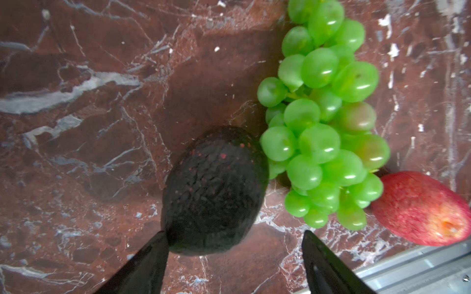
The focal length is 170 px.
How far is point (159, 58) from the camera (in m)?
0.111
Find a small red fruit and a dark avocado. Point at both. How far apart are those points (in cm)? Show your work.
Small red fruit: at (422, 211), depth: about 12.9 cm
Dark avocado: at (216, 183), depth: about 7.9 cm
Offset in the image plane: about 15.9 cm
Depth offset = 12.9 - 7.9 = 5.0 cm
Distance = sqrt(offset in the image plane^2 + depth offset^2) = sqrt(15.9^2 + 5.0^2) = 16.7 cm
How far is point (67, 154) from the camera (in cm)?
11.3
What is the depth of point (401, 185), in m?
0.144
